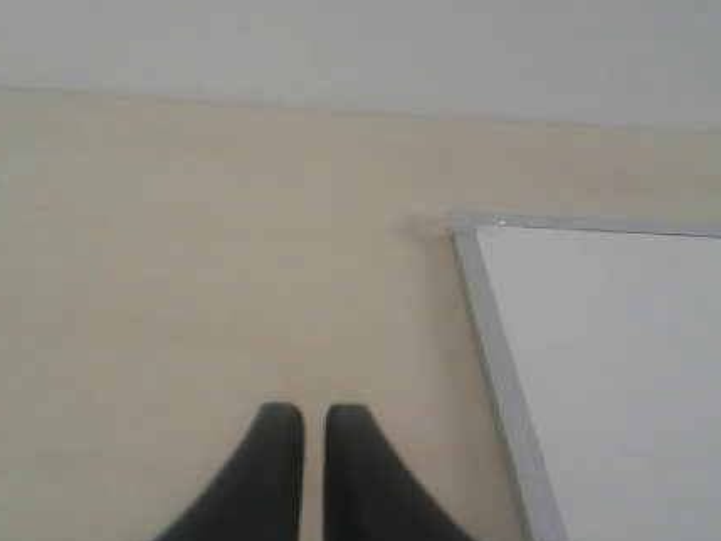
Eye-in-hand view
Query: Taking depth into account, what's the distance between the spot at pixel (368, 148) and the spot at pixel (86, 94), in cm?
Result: 25.4 cm
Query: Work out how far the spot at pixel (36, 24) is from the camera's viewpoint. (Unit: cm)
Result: 66.2 cm
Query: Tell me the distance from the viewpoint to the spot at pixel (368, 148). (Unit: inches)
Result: 26.3 in
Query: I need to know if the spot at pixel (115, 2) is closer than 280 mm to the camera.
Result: no
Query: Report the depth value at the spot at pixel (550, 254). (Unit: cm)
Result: 55.3 cm
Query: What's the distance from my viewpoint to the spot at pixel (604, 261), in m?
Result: 0.548 m
